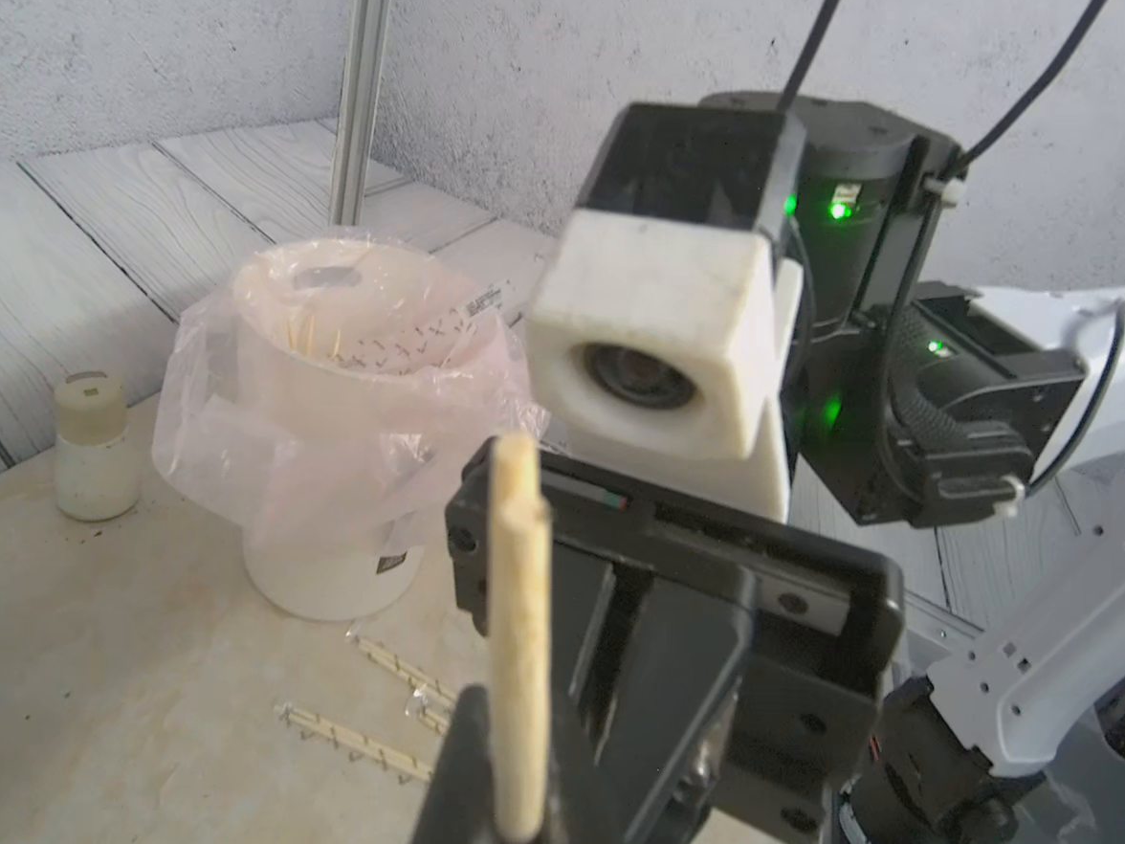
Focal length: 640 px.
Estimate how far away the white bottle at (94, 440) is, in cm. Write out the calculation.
Physical span ≈ 11.9 cm
Edge pixels: (90, 371), (100, 519)
Apparent span = √((100 − 90)² + (519 − 371)²) = 148 px
Distance = focal length × physical span ÷ apparent span = 640 × 11.9 ÷ 148 = 51.5 cm
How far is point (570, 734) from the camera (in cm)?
8.1
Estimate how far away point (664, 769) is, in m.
0.114
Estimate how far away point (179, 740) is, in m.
0.427
